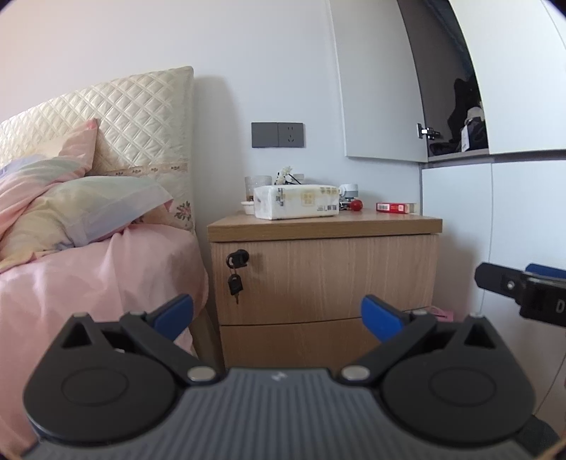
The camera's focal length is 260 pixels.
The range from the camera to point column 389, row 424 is 1.6 in.
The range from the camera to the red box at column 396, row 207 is 21.4 in.
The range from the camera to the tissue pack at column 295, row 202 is 17.4 in.
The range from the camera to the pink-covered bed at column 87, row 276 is 8.7 in.
